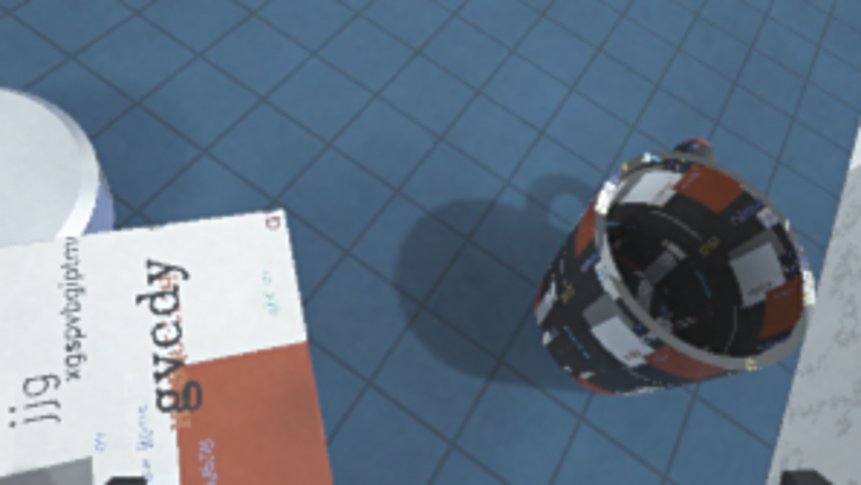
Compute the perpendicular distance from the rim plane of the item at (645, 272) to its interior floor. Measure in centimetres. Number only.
6.6
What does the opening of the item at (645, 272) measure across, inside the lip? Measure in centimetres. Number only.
6.9
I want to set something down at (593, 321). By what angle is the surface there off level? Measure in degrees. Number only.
84
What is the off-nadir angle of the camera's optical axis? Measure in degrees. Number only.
29
